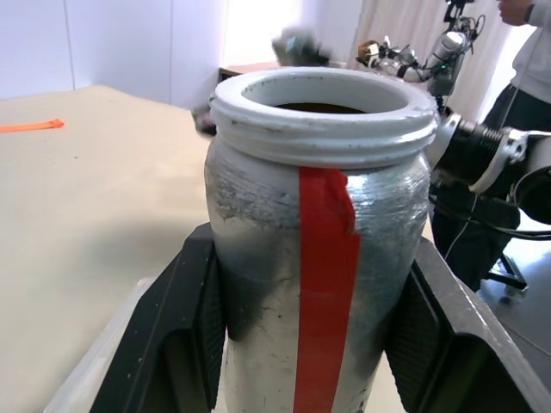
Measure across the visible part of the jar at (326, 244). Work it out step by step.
True span: about 3.9 cm
Endpoints: (213, 234), (414, 252)
Apparent span = sqrt((414 - 213)^2 + (252 - 234)^2) = 202 px
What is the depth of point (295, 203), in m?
0.056
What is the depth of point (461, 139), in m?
0.304
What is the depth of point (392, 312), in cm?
7.0
